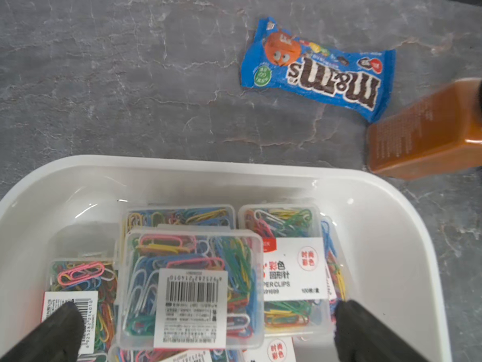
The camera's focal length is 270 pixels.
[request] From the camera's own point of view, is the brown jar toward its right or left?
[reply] right
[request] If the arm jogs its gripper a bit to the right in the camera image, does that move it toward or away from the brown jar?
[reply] toward
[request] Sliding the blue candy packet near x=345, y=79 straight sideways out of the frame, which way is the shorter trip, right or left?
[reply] right
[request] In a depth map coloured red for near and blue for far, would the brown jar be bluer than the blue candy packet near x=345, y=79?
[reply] no
